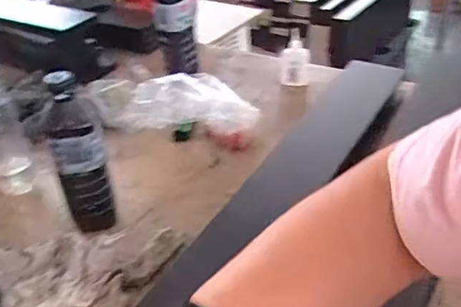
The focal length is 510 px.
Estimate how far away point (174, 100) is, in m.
0.79
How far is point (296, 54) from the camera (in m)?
0.88
